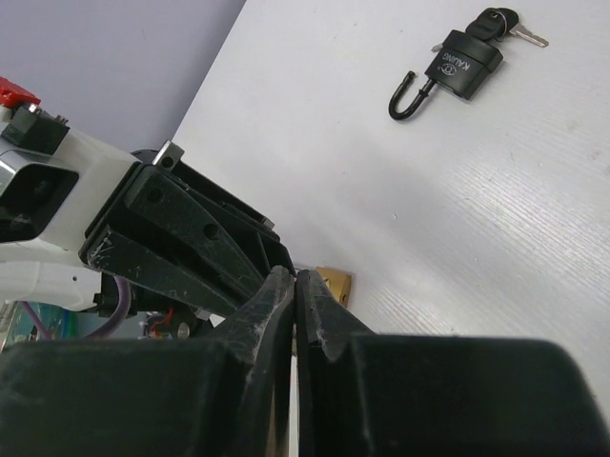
Prompt: the point at (x=368, y=240) vs the black padlock at (x=457, y=71), which is further away
[A] the point at (x=368, y=240)
[B] the black padlock at (x=457, y=71)
Response: A

Prompt: the point at (x=547, y=48) vs the point at (x=144, y=307), which is further away
[A] the point at (x=144, y=307)
[B] the point at (x=547, y=48)
Response: A

Prompt: the point at (x=15, y=185) vs the point at (x=133, y=304), which is further away
[A] the point at (x=133, y=304)
[B] the point at (x=15, y=185)
Response: A

Prompt: the point at (x=250, y=225) vs the point at (x=99, y=149), which is further away
[A] the point at (x=250, y=225)
[B] the point at (x=99, y=149)
Response: A

Prompt: Estimate the real-world distance between the point at (x=99, y=149) and the black padlock at (x=457, y=71).
[A] 149 millimetres
[B] 320 millimetres
[C] 218 millimetres
[D] 101 millimetres
Response: B

Prompt: Calculate the distance from the point at (x=368, y=240) to the point at (x=144, y=307).
[A] 381 millimetres
[B] 243 millimetres
[C] 99 millimetres
[D] 155 millimetres
Response: A

Prompt: If you stretched a string from the point at (x=15, y=185) straight to the point at (x=133, y=304), how long would it be?
[A] 458 millimetres
[B] 713 millimetres
[C] 295 millimetres
Response: A

